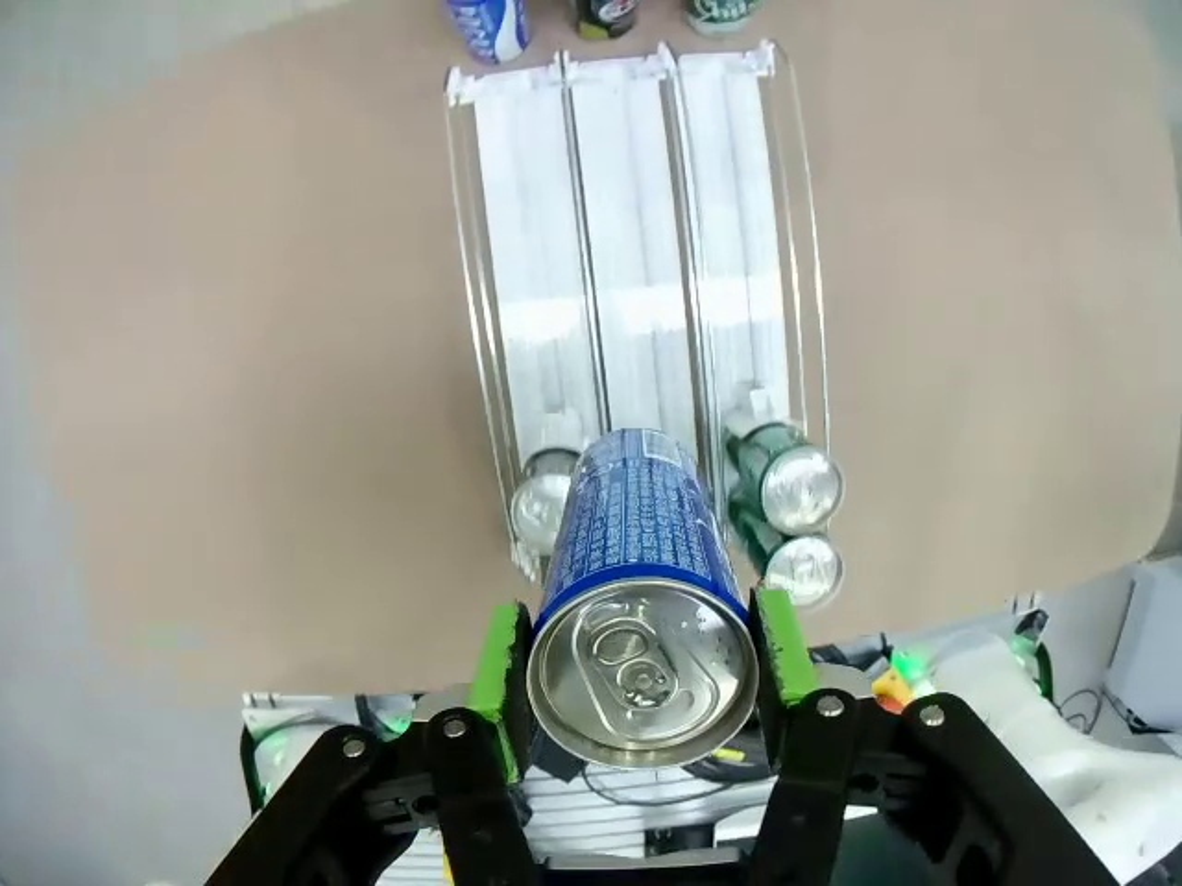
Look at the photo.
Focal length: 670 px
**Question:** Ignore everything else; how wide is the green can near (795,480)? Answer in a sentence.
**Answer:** Measured across, the green can near (795,480) comes to 5.1 centimetres.

